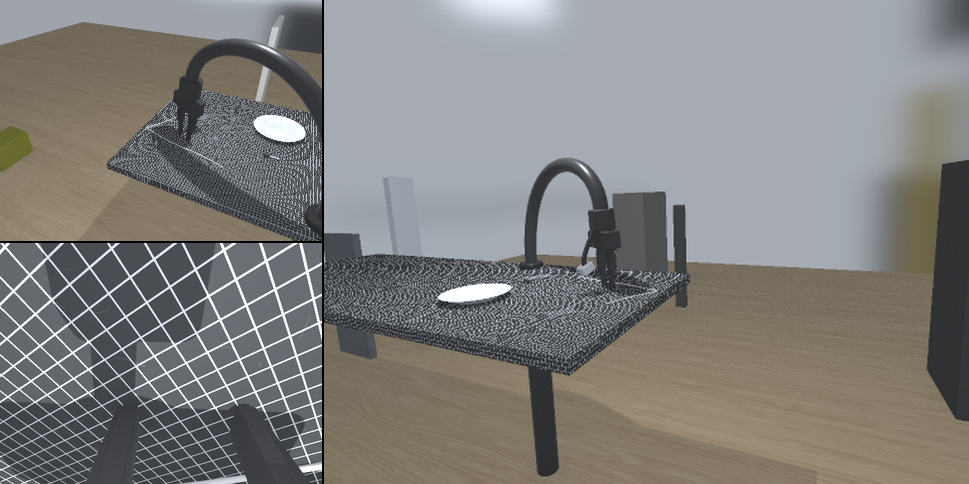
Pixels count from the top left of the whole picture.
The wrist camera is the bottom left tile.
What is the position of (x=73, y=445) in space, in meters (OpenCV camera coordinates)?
(-0.048, 0.045, 0.097)

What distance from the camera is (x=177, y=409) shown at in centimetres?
8.0

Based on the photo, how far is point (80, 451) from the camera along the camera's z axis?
0.327 ft

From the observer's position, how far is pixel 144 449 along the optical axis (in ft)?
0.312

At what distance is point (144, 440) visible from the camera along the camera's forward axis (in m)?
0.092

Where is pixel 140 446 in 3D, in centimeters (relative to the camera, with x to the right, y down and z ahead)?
(-1.1, 4.5, 9.4)

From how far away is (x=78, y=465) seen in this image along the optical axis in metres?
0.107

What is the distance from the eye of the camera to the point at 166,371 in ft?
0.229

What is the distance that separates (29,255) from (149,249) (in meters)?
0.036

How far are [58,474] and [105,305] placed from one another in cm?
11.6

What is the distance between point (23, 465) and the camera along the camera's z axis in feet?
0.364

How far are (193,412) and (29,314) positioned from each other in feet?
0.244

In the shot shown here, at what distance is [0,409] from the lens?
86 mm

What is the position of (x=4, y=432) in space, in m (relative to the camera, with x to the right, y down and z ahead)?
(-0.084, 0.037, 0.095)

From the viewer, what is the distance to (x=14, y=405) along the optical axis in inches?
3.32

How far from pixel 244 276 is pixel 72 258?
0.167ft
